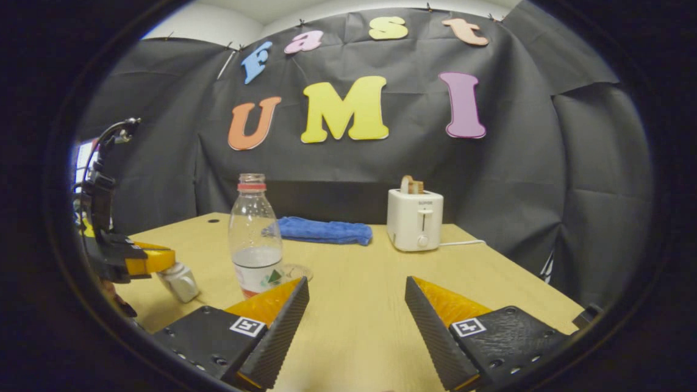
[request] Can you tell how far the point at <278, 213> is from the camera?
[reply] About 81.4 centimetres from the camera.
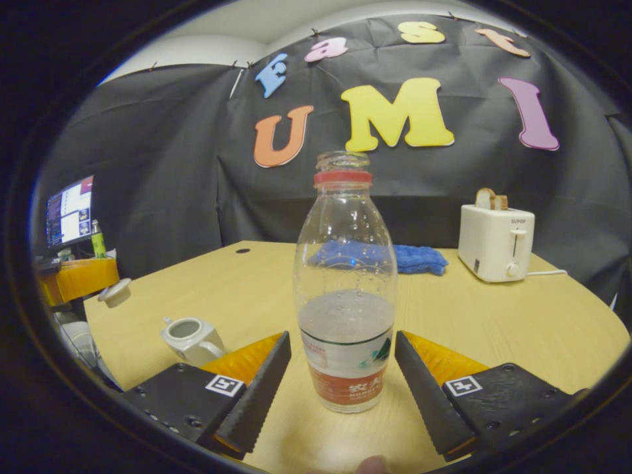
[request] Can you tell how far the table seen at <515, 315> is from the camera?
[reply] About 19.2 centimetres from the camera.
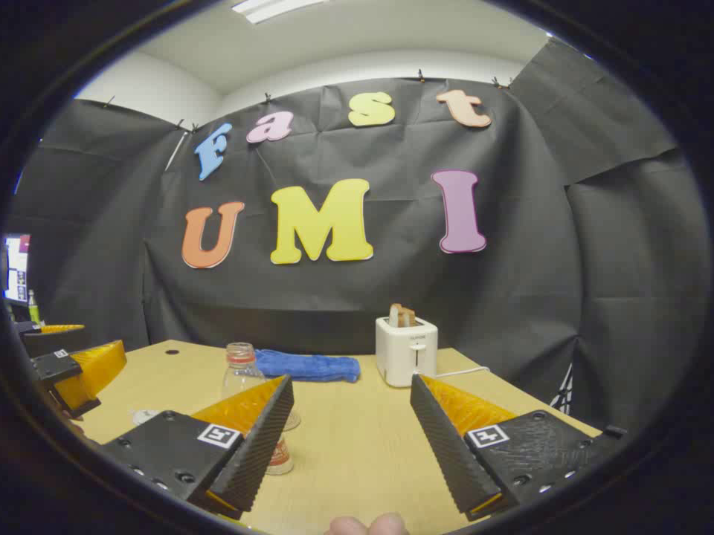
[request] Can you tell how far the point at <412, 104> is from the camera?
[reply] About 79.0 centimetres from the camera.
